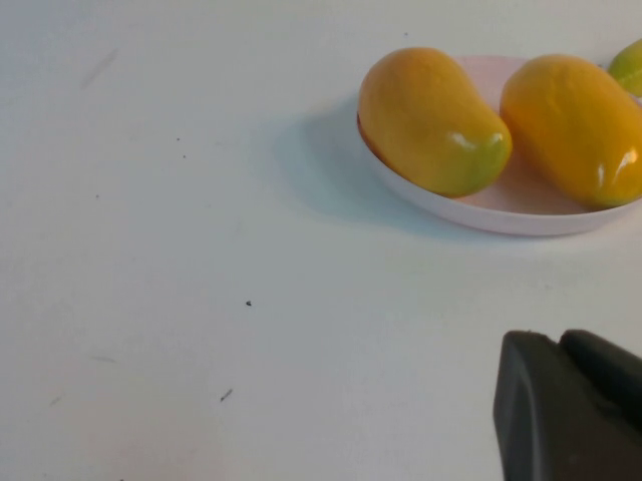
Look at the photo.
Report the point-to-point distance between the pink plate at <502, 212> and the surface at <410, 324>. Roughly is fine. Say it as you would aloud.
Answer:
eight centimetres
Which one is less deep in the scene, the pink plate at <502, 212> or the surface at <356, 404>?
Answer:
the surface at <356, 404>
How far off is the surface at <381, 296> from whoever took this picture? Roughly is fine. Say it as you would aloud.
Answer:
twenty-nine centimetres
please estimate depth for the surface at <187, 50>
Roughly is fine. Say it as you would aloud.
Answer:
forty-eight centimetres
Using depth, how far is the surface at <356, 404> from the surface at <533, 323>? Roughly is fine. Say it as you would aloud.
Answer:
nine centimetres
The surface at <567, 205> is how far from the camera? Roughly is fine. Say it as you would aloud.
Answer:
thirty-two centimetres
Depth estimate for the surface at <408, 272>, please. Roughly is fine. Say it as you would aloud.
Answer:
thirty centimetres
